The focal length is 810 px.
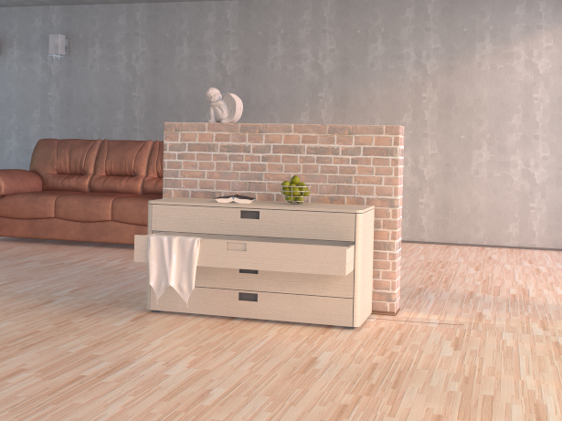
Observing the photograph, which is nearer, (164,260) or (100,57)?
(164,260)

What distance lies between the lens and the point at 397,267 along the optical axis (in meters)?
4.60

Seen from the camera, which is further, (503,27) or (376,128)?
(503,27)

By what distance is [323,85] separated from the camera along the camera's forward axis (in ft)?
27.1

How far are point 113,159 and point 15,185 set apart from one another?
94 cm

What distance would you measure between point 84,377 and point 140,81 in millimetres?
6029

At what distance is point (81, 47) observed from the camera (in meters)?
8.98

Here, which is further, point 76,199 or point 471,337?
point 76,199

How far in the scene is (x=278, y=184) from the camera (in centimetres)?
444

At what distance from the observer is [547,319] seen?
15.0ft

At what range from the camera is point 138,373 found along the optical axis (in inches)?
129

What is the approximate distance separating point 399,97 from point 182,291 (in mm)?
4534

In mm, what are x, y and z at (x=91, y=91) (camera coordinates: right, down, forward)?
(-2115, -1328, 8979)

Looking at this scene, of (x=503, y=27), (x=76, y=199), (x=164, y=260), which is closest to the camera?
(x=164, y=260)

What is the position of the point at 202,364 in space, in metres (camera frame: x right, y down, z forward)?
(-0.33, 0.65, 3.44)

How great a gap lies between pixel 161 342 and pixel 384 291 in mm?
1363

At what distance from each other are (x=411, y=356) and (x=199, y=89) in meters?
5.54

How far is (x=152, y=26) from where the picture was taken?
8.73 m

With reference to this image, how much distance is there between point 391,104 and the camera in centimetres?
810

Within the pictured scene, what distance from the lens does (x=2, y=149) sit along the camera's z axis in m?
9.34

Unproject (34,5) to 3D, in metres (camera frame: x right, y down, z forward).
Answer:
(-2.79, -2.32, 9.02)

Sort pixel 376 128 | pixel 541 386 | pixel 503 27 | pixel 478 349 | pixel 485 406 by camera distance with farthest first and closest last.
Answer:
pixel 503 27 > pixel 376 128 > pixel 478 349 > pixel 541 386 > pixel 485 406

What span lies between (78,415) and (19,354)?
0.88 m
